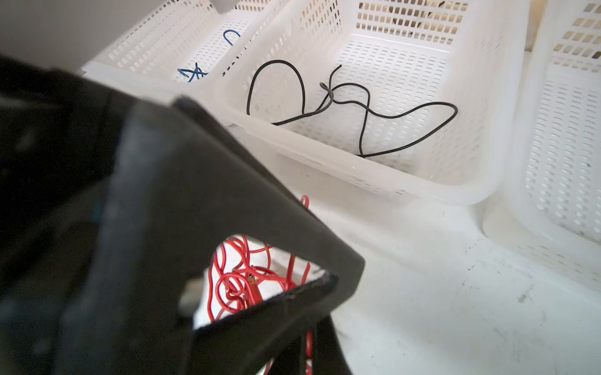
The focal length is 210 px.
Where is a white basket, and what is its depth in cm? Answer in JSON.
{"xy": [424, 51], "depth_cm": 35.4}
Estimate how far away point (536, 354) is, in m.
0.180
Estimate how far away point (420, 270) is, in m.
0.219
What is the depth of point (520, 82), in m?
0.180
